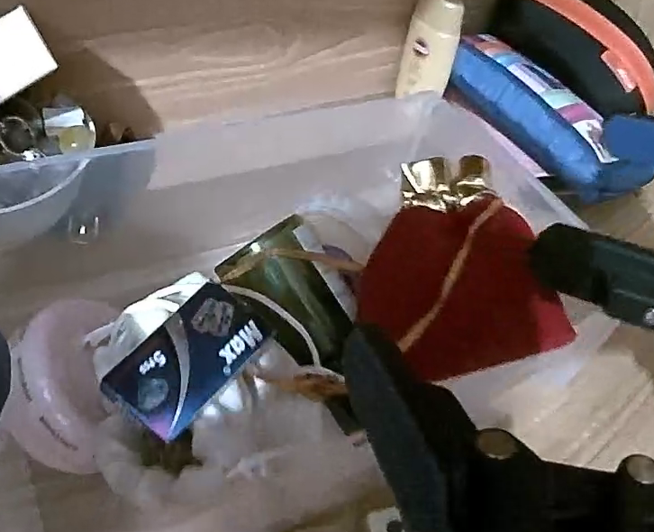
pixel of the pink round case	<52, 390>
red velvet pouch position in the image	<449, 290>
the spot at <79, 88> depth beyond the spot at <581, 500>	216 millimetres
